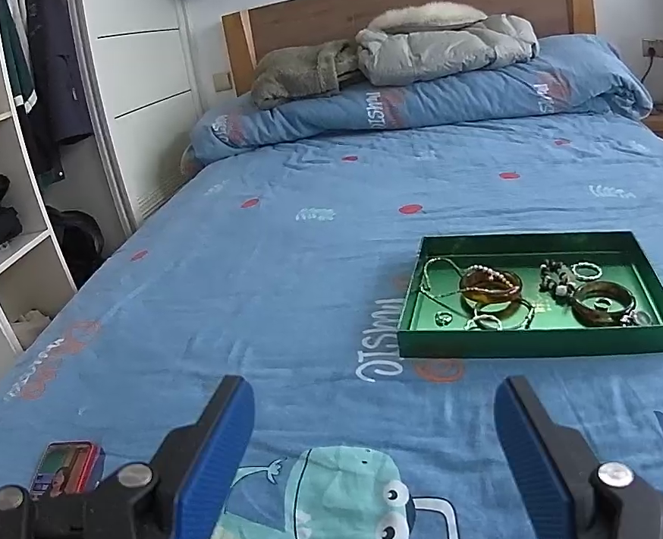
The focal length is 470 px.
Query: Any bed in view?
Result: Yep
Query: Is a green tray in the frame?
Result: Yep
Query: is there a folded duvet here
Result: Yep
